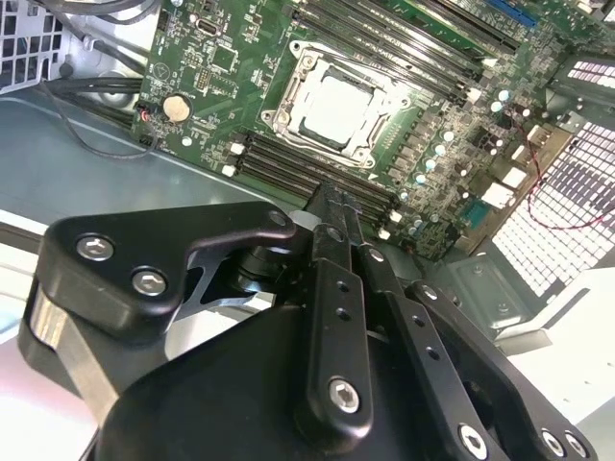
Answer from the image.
Estimate how far from the lens the spot at (53, 132) is. I need it in mm. No need to be exact. 272 mm.
Estimate how far from the lens the spot at (430, 407) is. I need it in mm. No need to be exact. 67 mm.
Estimate how far from the lens the cpu located at (333, 104) is. I need it in mm. No need to be exact. 292 mm.
Estimate how far from the lens the spot at (582, 164) is. I need it in mm. No need to be exact. 264 mm.
Estimate how far from the lens the spot at (449, 199) is. I need it in mm. No need to be exact. 344 mm.
Estimate how far from the lens the spot at (224, 194) is. I need it in mm. No need to be exact. 309 mm.
